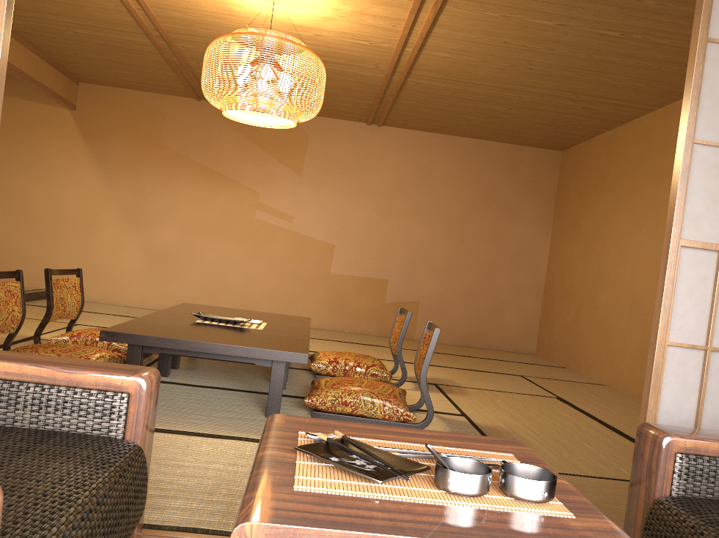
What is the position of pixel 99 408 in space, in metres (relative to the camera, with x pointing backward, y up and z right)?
(-1.35, -0.29, -0.54)

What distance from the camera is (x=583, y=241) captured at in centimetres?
693

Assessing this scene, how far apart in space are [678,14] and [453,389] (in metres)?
2.81

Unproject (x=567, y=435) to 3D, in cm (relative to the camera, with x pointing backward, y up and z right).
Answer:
(-370, -95, 119)

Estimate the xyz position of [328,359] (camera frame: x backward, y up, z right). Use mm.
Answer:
(-4459, -625, -211)

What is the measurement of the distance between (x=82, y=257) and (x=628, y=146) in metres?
6.00

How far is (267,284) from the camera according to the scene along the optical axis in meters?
7.68

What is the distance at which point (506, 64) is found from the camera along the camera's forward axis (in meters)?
5.05

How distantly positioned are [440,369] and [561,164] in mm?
3536

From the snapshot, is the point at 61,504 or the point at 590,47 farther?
the point at 590,47

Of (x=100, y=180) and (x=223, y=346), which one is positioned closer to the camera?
(x=223, y=346)

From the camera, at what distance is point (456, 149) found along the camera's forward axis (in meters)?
7.82

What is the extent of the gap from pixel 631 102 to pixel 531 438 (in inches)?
136

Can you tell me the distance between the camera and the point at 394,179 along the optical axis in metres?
7.77

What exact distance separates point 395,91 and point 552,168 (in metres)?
2.71

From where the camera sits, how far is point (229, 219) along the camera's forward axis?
7645 millimetres

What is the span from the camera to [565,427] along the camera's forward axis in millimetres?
3891

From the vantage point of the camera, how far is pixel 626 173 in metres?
6.14

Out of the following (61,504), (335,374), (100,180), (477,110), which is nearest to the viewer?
(61,504)

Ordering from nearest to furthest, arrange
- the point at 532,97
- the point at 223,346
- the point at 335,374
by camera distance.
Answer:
1. the point at 223,346
2. the point at 335,374
3. the point at 532,97

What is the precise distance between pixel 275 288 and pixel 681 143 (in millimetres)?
6154

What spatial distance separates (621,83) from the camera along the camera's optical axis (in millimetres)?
5147

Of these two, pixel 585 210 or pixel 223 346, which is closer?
pixel 223 346
